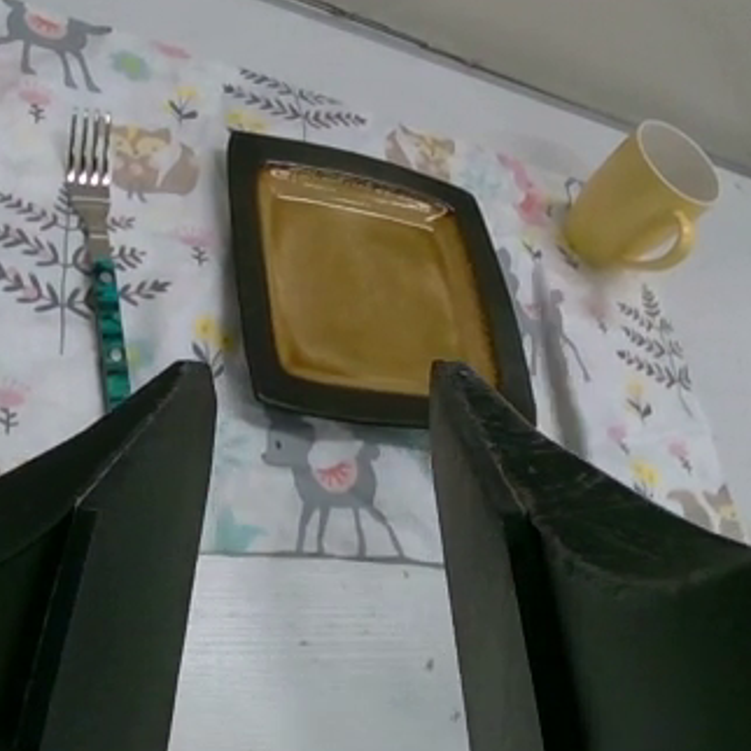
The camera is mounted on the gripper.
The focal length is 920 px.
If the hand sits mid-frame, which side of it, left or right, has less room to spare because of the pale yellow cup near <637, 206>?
right
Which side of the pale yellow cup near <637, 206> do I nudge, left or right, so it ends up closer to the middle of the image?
right
